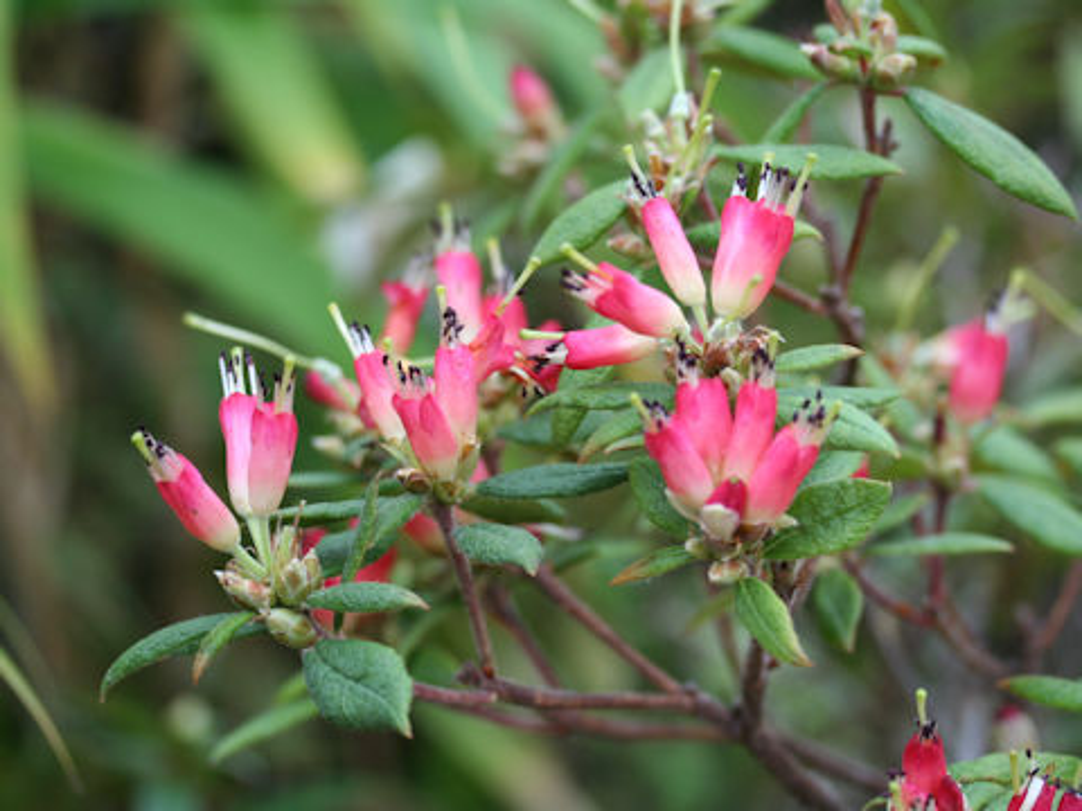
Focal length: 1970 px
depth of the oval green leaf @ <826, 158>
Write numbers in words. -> twenty-eight centimetres
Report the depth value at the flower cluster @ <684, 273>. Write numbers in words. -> twenty-six centimetres
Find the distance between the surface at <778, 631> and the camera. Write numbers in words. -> twenty-five centimetres
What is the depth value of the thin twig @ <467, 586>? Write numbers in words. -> twenty-eight centimetres
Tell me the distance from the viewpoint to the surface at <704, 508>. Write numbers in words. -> twenty-five centimetres
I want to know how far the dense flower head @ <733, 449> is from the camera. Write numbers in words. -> twenty-five centimetres
